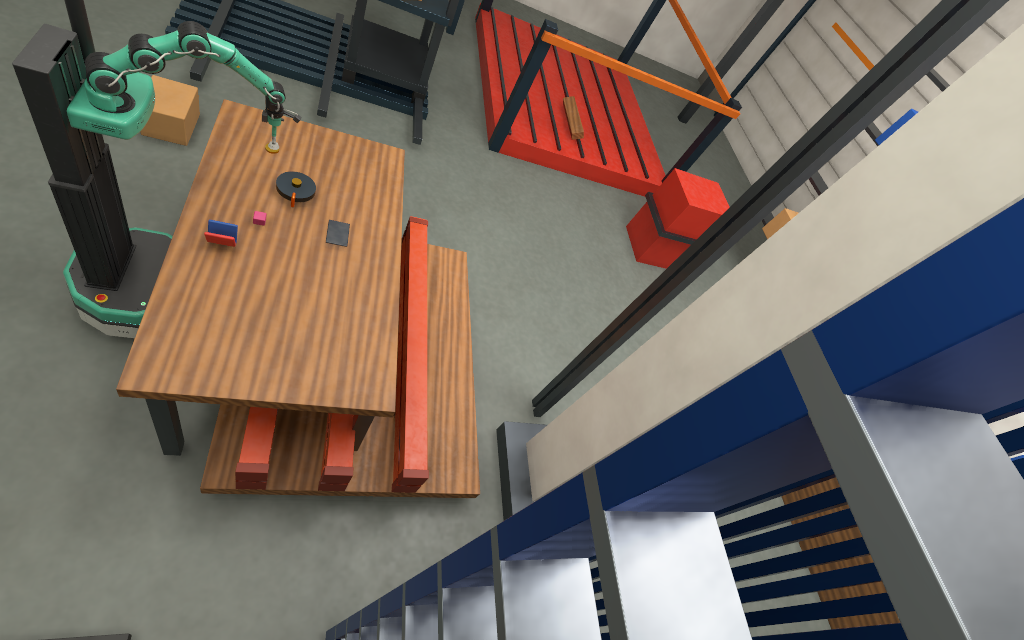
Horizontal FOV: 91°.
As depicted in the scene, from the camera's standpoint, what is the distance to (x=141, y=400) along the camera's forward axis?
244.7 cm

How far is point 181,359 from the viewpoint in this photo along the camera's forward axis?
6.096 feet

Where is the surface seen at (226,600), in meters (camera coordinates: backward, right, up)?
(-2.168, -1.222, -1.201)

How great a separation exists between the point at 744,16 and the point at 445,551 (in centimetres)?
812.5

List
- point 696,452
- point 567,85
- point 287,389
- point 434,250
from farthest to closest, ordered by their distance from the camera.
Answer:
1. point 567,85
2. point 434,250
3. point 287,389
4. point 696,452

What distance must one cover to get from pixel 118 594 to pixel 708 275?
4.92m

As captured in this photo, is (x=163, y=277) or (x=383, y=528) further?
(x=383, y=528)

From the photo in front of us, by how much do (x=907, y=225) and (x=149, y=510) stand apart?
2.96 metres

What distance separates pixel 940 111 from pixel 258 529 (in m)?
2.90

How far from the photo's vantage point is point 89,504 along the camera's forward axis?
2157 millimetres

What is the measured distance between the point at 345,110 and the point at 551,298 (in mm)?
2317

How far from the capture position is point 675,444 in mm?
441

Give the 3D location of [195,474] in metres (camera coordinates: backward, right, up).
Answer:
(-2.372, -1.482, -0.724)

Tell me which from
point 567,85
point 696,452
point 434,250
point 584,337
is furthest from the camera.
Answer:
point 567,85

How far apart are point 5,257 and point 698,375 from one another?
3.34 m

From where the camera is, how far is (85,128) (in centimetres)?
177.4

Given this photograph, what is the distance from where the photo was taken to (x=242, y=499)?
7.854ft

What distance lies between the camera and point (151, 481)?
90.10 inches

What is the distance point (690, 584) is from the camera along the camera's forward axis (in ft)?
1.69

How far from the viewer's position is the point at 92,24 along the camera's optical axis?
360.1cm

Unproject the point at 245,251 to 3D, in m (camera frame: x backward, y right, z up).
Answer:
(-2.206, -1.161, 0.298)

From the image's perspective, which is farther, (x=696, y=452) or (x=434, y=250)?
(x=434, y=250)
